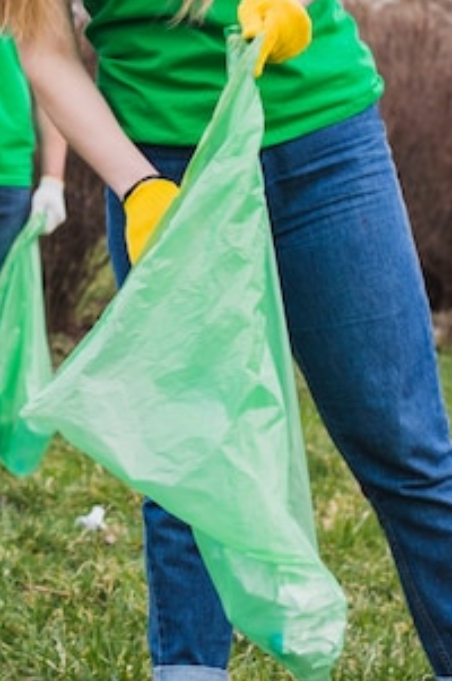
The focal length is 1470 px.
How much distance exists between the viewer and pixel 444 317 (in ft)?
29.0

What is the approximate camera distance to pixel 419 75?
8575mm

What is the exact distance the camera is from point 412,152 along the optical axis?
8.52 meters

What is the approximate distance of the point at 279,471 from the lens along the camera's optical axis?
1.89 meters

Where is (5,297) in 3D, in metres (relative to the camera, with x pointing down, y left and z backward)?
(-0.11, 0.58, -3.87)

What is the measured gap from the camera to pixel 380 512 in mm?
2190

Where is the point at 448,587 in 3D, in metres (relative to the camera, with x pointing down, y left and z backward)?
(0.35, -0.32, -2.16)

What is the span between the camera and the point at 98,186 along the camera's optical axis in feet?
22.3

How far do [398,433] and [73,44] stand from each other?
2.56ft

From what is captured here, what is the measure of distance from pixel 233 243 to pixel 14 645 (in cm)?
114

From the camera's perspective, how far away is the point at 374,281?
2.11 m

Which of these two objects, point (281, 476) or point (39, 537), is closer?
point (281, 476)

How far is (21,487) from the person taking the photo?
4.18 meters

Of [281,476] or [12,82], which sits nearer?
[281,476]

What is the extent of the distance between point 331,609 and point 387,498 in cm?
33

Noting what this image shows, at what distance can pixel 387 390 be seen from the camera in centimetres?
210

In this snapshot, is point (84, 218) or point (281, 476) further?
point (84, 218)

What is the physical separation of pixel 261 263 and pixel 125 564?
1525 millimetres

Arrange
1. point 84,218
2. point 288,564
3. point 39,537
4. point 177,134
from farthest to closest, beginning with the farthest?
point 84,218, point 39,537, point 177,134, point 288,564

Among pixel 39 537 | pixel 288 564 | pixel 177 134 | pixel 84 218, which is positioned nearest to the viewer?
pixel 288 564

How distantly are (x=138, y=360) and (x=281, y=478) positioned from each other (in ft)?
0.80

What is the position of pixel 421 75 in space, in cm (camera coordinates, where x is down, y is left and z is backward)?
(-156, -115, -858)

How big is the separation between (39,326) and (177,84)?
5.73 ft
